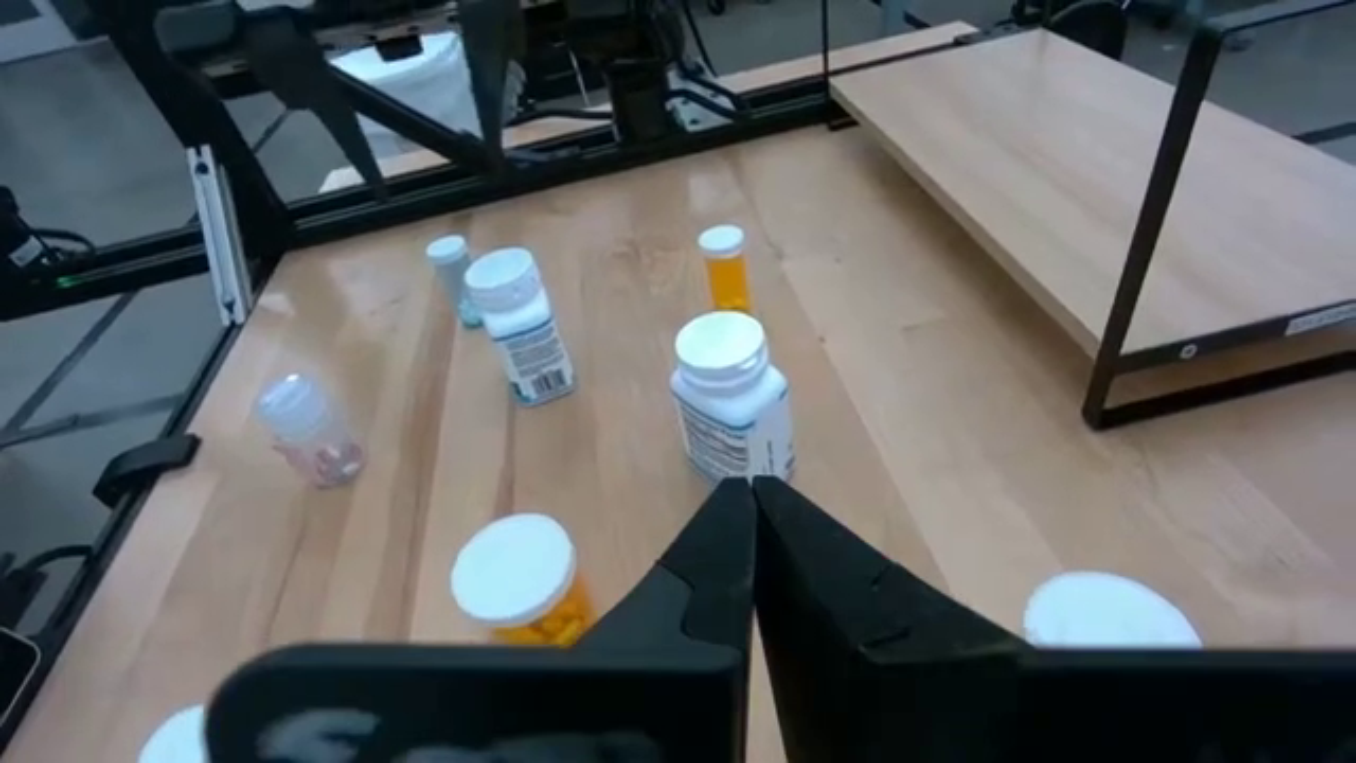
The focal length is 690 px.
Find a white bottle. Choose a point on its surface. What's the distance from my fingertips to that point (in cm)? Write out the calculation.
Where the fingertips would meet: pixel (747, 501), depth ≈ 10.9 cm
White bottle: pixel (732, 393), depth ≈ 28.8 cm
Forward = object depth - fingertip depth = 28.8 - 10.9 = 17.9 cm
Right of the fingertips ≈ 1.1 cm
Down from the fingertips ≈ -1.5 cm
Distance = √(forward² + right² + down²) = √(17.9² + 1.1² + (-1.5)²) = 18.0 cm
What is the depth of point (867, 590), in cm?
6.7
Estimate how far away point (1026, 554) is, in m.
0.29
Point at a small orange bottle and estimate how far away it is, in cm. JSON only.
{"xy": [723, 240], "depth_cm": 39.6}
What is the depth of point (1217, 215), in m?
0.36
